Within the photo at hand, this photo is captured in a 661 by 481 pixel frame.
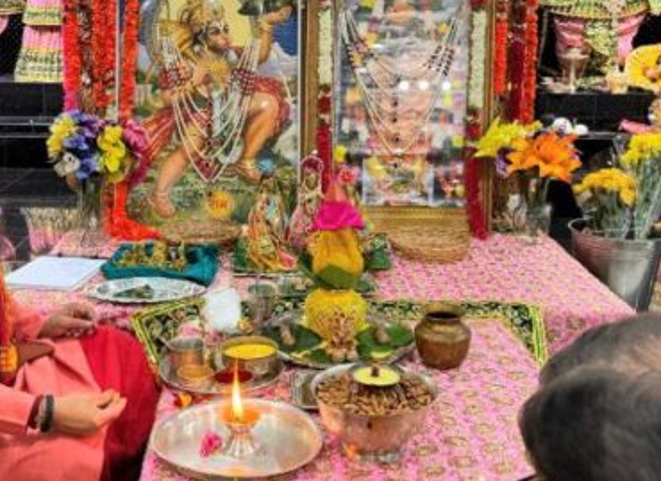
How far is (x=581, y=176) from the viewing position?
4.34 meters

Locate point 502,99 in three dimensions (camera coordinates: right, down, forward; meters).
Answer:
(0.73, -0.60, 4.07)

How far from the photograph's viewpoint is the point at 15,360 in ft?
8.63

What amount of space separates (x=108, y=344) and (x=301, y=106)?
4.81 feet

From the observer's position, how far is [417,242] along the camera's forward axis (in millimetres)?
3787

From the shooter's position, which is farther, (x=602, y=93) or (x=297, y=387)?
(x=602, y=93)

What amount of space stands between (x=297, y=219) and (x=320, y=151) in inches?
16.1

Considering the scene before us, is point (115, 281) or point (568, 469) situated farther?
point (115, 281)

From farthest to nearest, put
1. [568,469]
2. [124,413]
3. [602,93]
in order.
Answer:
1. [602,93]
2. [124,413]
3. [568,469]

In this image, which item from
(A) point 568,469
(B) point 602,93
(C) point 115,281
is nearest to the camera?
(A) point 568,469

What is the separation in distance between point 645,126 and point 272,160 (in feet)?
16.8

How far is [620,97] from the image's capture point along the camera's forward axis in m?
8.91

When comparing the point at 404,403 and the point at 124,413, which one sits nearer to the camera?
the point at 404,403

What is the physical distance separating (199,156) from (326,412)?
79.3 inches

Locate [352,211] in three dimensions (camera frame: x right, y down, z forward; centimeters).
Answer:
(6, -8, 265)

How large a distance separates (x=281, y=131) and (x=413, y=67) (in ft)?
2.00

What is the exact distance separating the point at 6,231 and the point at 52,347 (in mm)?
4153

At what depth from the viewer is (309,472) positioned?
2102 mm

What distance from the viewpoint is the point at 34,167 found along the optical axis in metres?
9.12

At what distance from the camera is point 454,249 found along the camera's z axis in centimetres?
368

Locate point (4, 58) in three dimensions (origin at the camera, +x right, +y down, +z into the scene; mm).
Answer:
(-3704, -2070, 10836)

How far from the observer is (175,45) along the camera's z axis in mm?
3910

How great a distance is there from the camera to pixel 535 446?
1.01m
